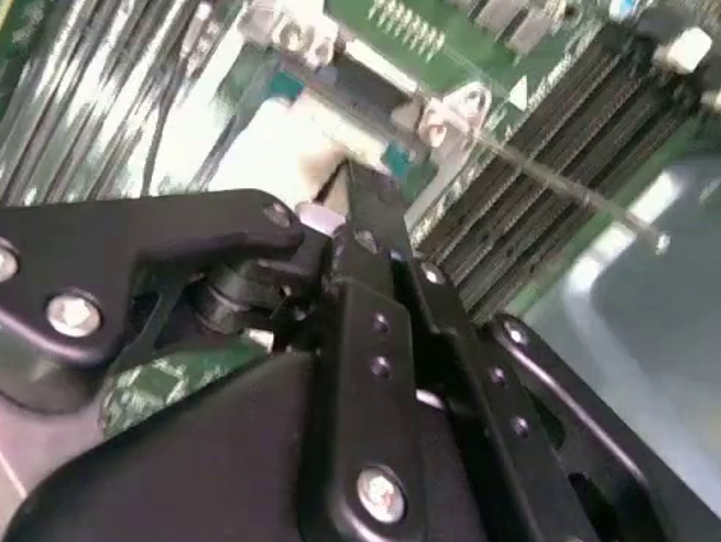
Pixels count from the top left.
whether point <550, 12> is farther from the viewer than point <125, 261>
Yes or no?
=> Yes.
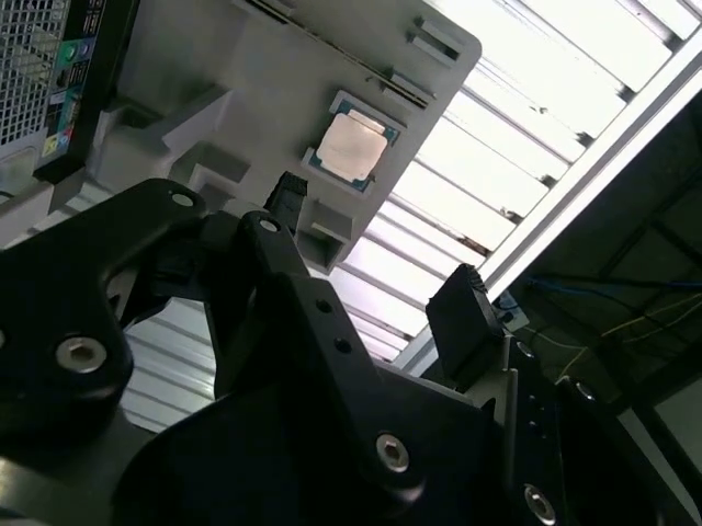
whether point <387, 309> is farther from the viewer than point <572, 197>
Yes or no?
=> Yes.
